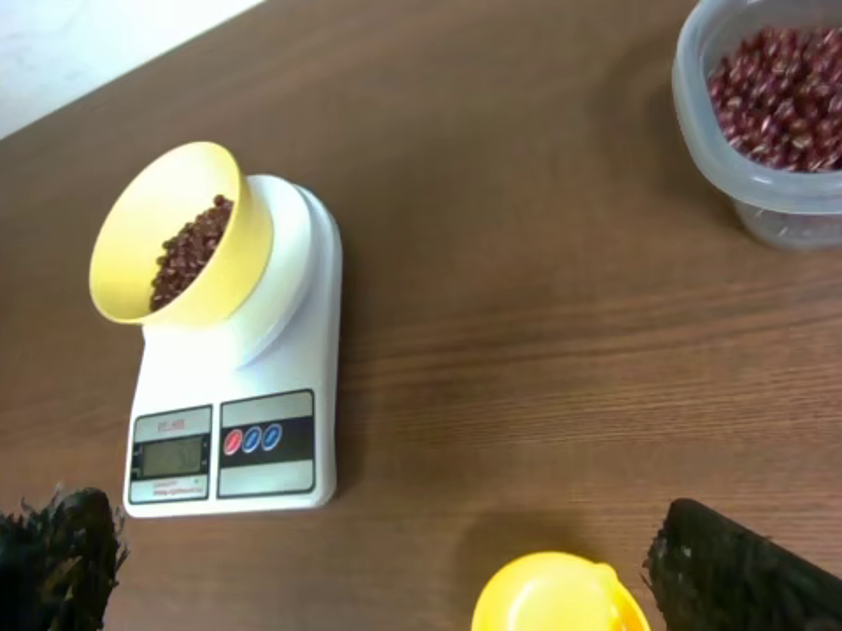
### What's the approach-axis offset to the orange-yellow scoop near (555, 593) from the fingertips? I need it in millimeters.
83 mm

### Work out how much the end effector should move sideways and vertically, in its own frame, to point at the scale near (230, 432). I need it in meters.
left: 0.096 m, down: 0.130 m

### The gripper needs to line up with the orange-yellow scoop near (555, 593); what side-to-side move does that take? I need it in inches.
right: 2.5 in

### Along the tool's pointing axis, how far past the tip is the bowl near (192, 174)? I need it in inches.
11.8 in

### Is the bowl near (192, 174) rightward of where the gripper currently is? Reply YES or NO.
NO

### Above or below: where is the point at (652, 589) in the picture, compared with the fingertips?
below

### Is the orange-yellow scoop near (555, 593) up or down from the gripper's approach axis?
down

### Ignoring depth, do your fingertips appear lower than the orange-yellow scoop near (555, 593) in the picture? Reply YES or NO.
NO

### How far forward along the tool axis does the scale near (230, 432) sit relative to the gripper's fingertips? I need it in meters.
0.202 m

